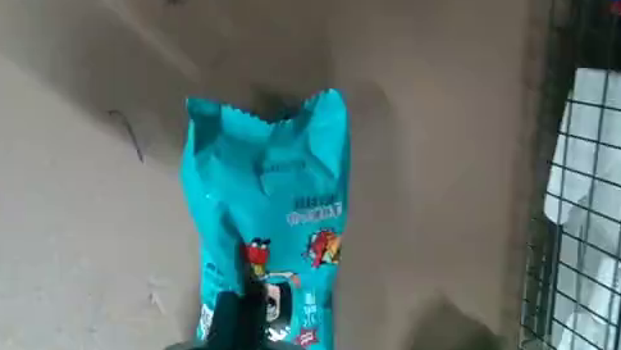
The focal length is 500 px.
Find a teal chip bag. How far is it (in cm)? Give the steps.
Location: (263, 183)
Endpoints: (199, 231), (343, 231)
Size in the image = 343 - 199 = 144 px
True size ≈ 4.4 cm
Distance = focal length * true size / size in the image = 500 * 4.4 / 144 = 15.3 cm
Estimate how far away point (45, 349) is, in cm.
17.5
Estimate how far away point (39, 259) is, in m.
0.17
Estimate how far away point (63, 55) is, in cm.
15.4
